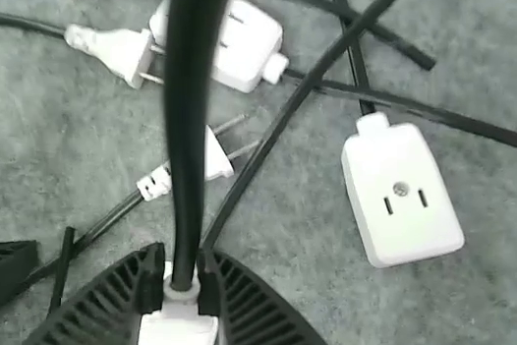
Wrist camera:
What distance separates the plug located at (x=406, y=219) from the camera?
15.5 centimetres
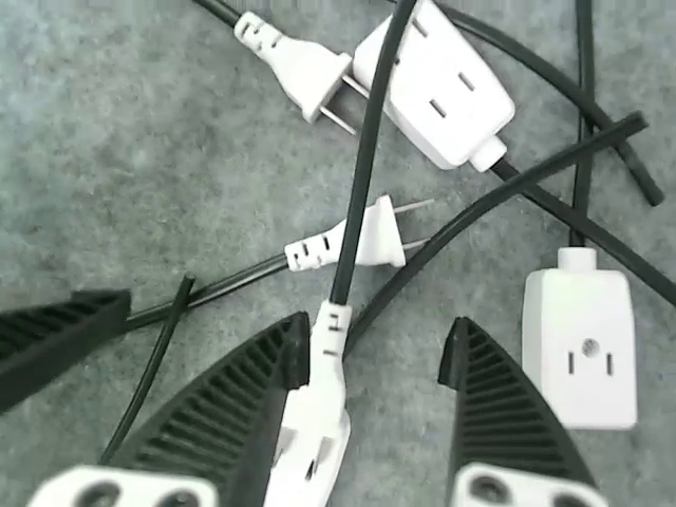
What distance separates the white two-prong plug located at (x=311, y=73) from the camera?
15.4 centimetres
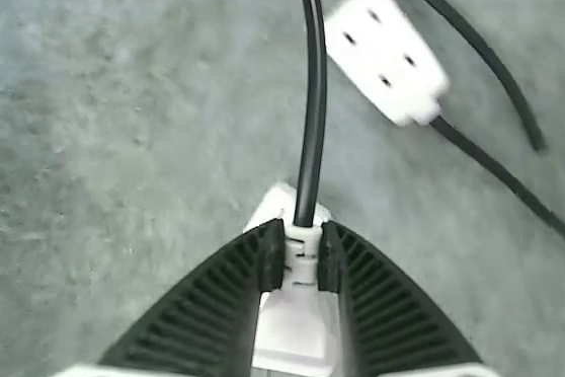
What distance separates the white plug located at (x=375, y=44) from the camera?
17.0 centimetres
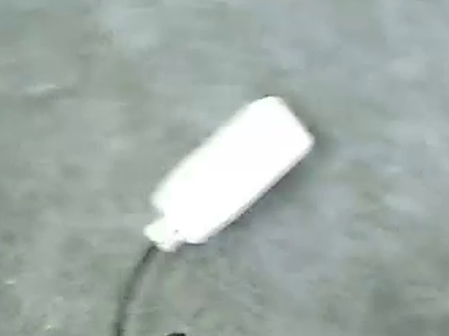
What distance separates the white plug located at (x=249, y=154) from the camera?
20.1 centimetres
